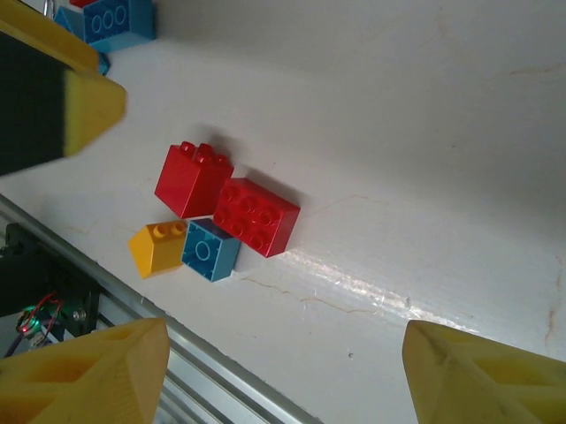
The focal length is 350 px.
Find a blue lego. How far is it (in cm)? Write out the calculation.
Position in the image: (210, 249)
Edges: (187, 234), (233, 266)
Apparent size = √((233 − 187)² + (266 − 234)²) = 56 px
Real size ≈ 3.8 cm
Distance = focal length × real size / apparent size = 350 × 3.8 / 56 = 23.8 cm
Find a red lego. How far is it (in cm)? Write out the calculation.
Position in the image: (252, 214)
Edges: (220, 198), (289, 236)
Apparent size = √((289 − 220)² + (236 − 198)²) = 79 px
Real size ≈ 5.0 cm
Distance = focal length × real size / apparent size = 350 × 5.0 / 79 = 22.2 cm
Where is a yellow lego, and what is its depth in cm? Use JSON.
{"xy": [156, 247], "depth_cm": 24.6}
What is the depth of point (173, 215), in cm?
27.6
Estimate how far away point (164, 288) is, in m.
0.291
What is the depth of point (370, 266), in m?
0.192
